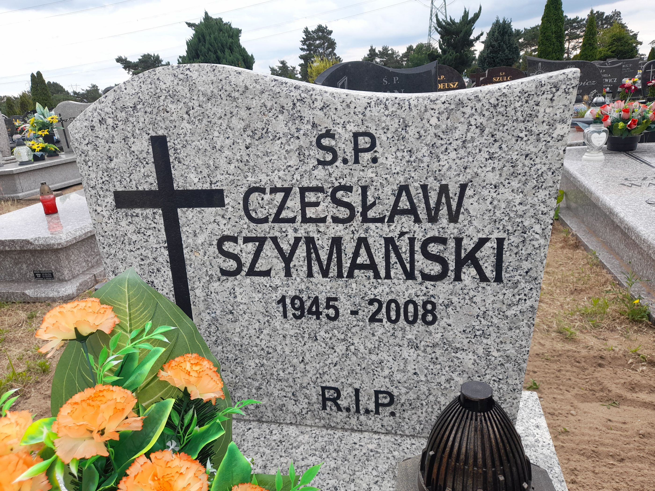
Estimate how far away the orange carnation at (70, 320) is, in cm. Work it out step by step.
Edges: (35, 336), (112, 306)
Physical size ≈ 8.7 cm
Size in pixels = √((112 − 35)² + (336 − 306)²) = 83 px
Focal length ≈ 470 px
Distance from the camera = focal length × physical size ÷ size in pixels = 470 × 8.7 ÷ 83 = 49.3 cm
